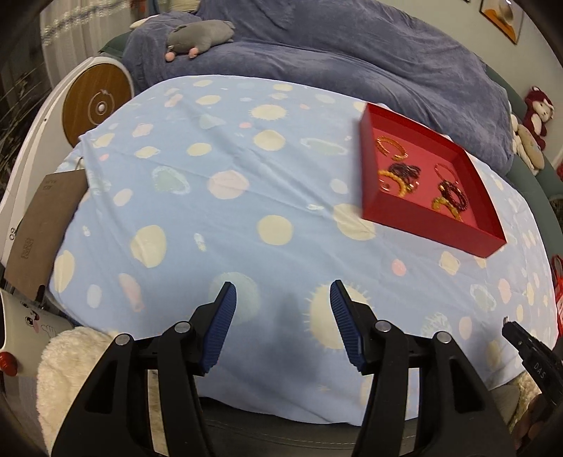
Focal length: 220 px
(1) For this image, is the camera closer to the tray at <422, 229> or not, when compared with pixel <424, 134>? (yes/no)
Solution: Yes
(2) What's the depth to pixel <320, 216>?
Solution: 0.228 meters
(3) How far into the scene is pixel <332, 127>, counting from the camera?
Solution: 0.336 meters
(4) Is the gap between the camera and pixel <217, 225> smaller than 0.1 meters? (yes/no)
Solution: No
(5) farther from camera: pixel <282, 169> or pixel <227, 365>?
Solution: Pixel <282, 169>
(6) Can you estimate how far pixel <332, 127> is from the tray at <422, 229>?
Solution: 0.225 meters
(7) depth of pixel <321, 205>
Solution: 0.237 meters
